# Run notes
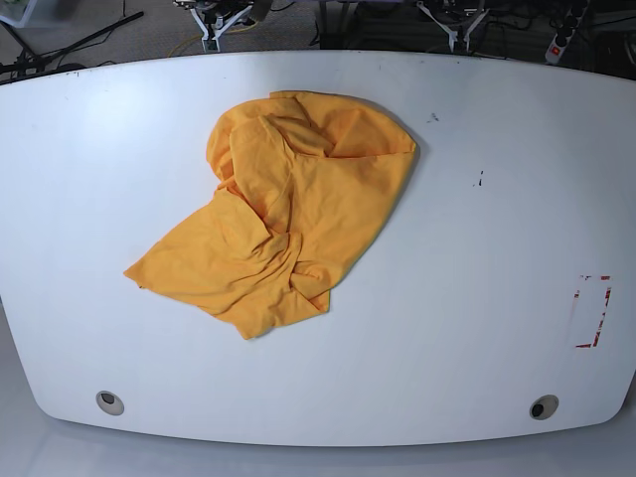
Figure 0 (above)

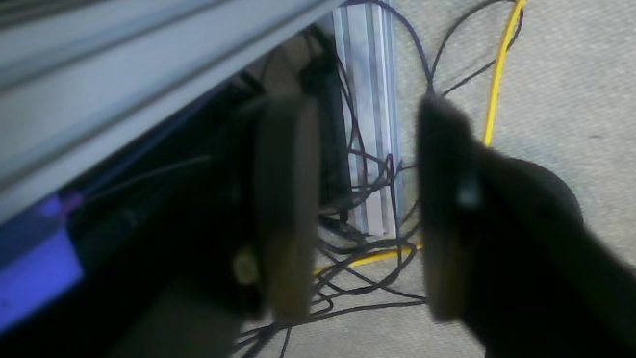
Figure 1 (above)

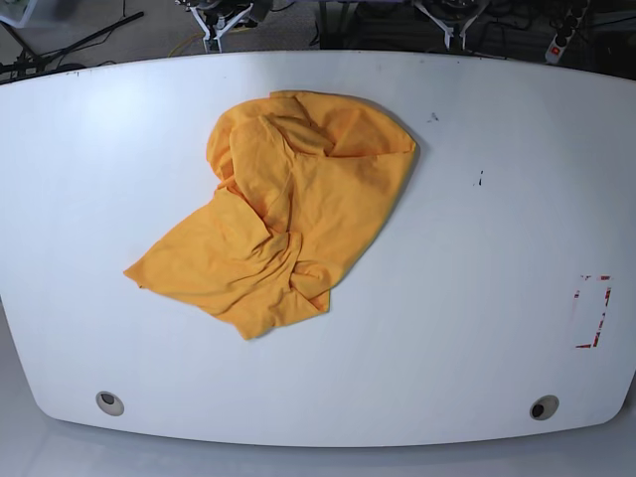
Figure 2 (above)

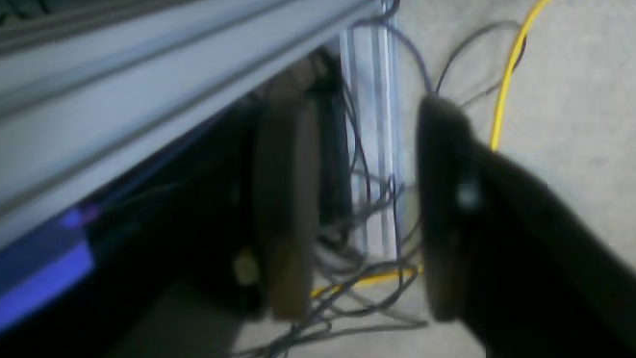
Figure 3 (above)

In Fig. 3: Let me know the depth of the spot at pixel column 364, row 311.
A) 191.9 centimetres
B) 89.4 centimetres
B) 89.4 centimetres
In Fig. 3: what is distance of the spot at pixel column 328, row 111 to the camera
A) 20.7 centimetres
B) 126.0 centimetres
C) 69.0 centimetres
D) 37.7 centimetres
C) 69.0 centimetres
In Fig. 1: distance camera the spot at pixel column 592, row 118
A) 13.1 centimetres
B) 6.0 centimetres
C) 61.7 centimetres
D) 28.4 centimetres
C) 61.7 centimetres
